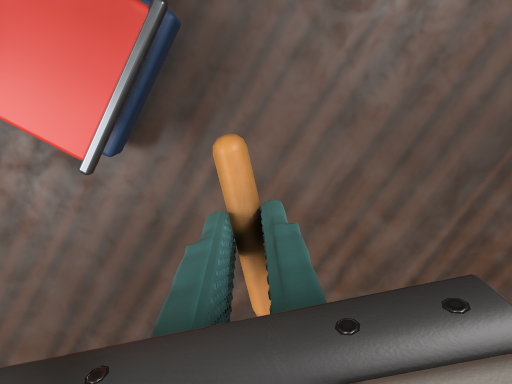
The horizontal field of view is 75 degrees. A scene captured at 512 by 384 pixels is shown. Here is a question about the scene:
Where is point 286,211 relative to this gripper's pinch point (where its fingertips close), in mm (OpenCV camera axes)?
(44, 6, 247)

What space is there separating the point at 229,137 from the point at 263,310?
3.90 inches

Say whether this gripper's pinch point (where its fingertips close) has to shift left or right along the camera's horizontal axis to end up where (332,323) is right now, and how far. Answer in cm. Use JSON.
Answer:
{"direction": "right", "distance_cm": 1.9}

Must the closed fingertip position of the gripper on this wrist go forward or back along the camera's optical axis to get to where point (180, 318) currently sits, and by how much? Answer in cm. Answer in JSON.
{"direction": "back", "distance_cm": 8.9}

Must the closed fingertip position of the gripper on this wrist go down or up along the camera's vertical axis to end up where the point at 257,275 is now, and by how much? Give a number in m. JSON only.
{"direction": "down", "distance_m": 0.027}

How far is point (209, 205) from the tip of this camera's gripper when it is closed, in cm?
24.8

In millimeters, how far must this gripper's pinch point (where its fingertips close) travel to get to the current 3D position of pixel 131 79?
171

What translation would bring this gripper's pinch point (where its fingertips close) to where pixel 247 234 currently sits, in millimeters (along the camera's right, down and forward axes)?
(0, 4, -8)

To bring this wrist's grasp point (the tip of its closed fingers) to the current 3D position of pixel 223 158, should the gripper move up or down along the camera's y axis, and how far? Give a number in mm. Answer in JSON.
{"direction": "up", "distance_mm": 35}

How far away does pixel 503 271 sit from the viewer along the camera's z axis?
465 mm

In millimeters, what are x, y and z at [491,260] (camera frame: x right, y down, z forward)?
(322, 94, 459)

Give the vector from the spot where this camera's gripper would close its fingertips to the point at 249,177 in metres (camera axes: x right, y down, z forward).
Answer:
(0.001, -0.026, -0.014)

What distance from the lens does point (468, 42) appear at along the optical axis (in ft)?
1.24

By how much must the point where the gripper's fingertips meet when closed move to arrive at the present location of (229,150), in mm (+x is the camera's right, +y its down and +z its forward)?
(-9, -39, -21)

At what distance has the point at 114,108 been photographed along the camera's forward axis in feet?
0.91

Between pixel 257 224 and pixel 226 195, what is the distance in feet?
0.07

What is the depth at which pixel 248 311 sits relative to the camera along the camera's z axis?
47.4cm

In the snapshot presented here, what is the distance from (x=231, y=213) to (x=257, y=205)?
14 millimetres

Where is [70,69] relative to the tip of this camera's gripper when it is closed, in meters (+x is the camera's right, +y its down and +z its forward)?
(-0.144, -0.117, 0.083)

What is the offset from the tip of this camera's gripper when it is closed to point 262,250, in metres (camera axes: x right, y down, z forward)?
(0.008, 0.013, -0.004)
